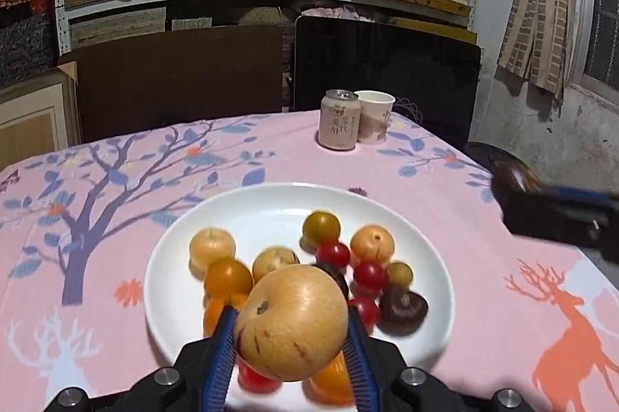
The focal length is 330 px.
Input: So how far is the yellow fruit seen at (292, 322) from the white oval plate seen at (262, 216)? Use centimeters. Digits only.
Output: 25.8
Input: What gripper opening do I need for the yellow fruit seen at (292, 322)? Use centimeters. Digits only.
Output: 3.5
